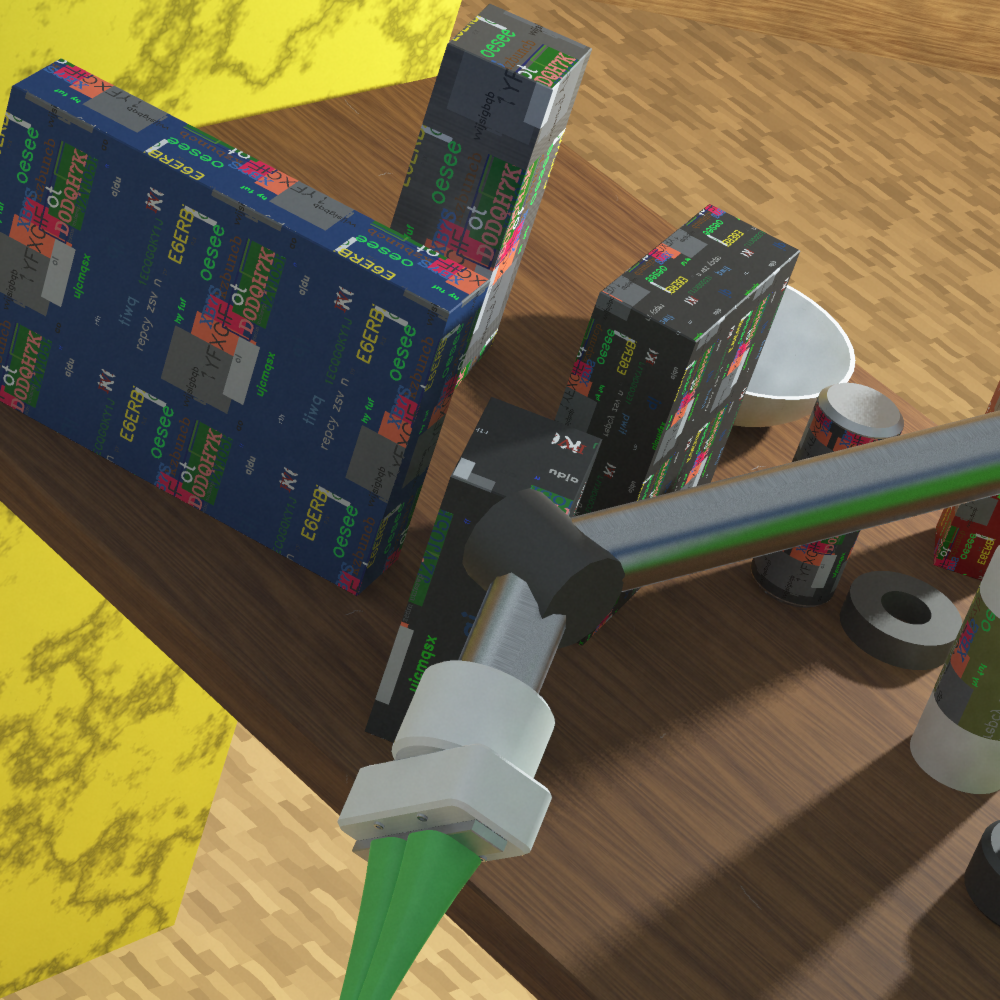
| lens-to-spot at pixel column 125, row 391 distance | 2.01 m |
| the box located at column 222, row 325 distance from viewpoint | 1.96 m |
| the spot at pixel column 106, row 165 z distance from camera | 1.96 m |
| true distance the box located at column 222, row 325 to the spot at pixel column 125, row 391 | 0.08 m |
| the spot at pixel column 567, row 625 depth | 1.64 m |
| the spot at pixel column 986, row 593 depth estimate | 1.96 m |
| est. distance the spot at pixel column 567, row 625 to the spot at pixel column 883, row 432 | 0.46 m |
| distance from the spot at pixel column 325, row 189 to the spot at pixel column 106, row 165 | 0.42 m |
